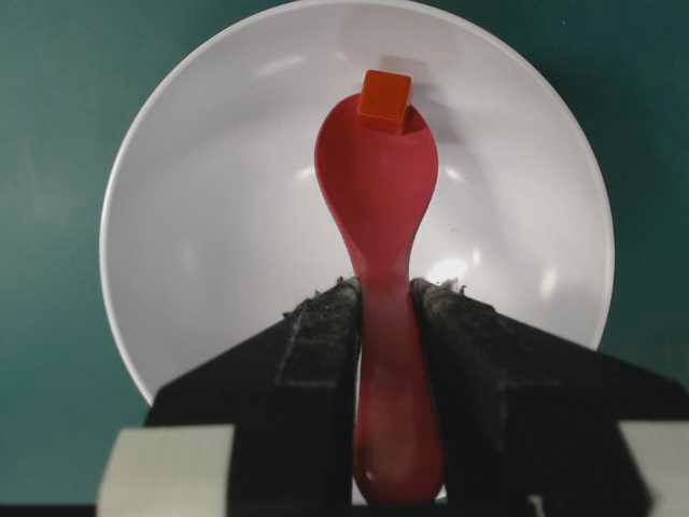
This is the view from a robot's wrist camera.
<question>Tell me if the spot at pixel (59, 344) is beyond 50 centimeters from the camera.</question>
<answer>no</answer>
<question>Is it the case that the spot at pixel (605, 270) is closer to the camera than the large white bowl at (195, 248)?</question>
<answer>yes</answer>
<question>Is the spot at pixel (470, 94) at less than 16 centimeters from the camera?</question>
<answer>no</answer>
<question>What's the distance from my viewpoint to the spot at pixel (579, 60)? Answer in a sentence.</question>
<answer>The estimated depth of the spot at pixel (579, 60) from the camera is 25.7 centimeters.</answer>
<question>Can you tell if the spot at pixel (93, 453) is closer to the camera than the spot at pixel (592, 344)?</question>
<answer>no</answer>
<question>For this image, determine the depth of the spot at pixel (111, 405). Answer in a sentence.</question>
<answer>The camera is separated from the spot at pixel (111, 405) by 29.5 centimeters.</answer>
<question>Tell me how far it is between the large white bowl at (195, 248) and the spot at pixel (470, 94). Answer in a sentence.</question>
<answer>The real-world distance between the large white bowl at (195, 248) and the spot at pixel (470, 94) is approximately 10.9 centimeters.</answer>
